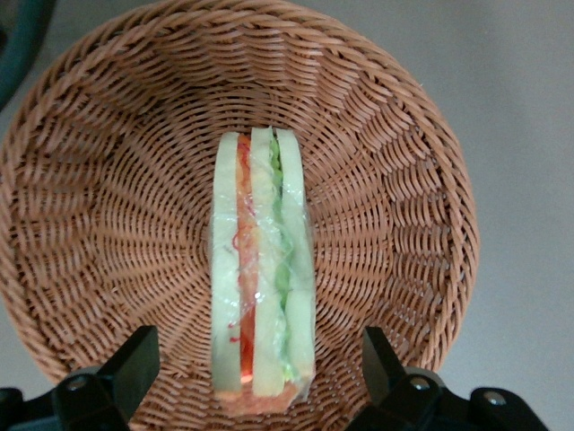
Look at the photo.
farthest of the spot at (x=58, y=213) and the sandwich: the spot at (x=58, y=213)
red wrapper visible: no
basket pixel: (x=108, y=224)
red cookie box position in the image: not in view
